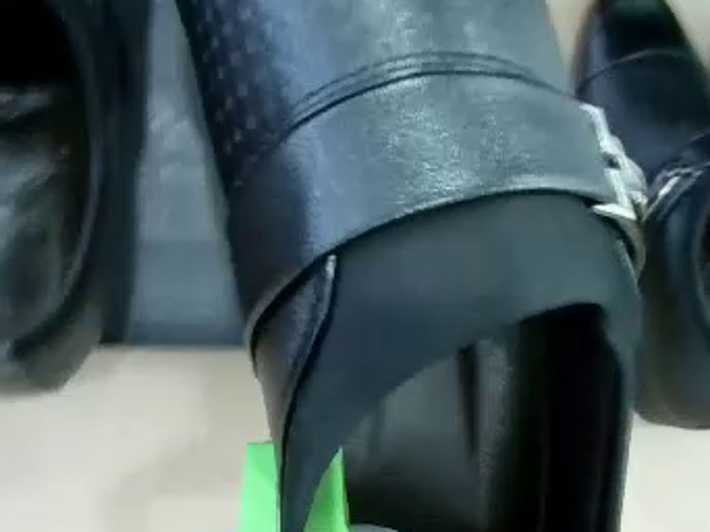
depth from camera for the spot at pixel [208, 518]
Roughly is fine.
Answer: 0.34 m.
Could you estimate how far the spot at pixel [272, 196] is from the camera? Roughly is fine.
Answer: 0.11 m.
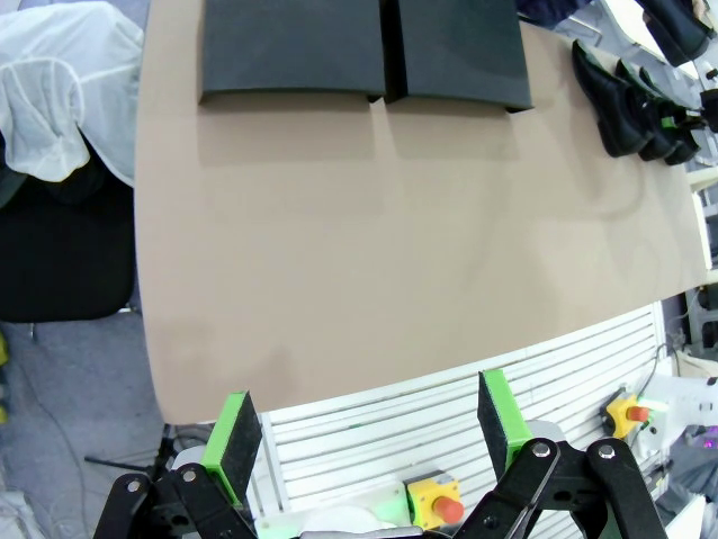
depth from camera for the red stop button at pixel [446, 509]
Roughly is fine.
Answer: 0.52 m.
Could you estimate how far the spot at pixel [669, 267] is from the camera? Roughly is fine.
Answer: 0.71 m.
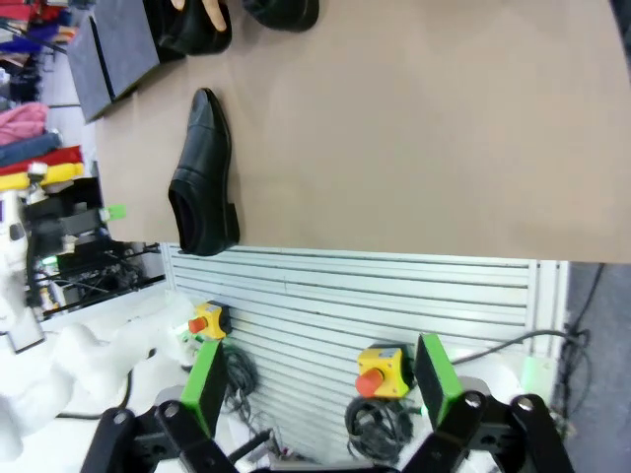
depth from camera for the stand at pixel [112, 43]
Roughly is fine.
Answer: 0.59 m.
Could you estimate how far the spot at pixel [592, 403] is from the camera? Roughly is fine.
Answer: 0.99 m.
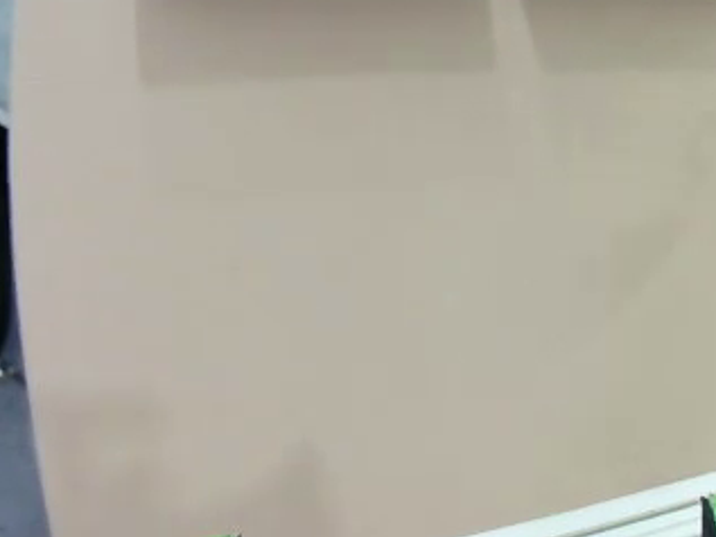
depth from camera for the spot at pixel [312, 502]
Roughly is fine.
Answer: 0.44 m.
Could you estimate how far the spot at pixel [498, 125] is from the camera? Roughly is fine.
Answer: 0.50 m.
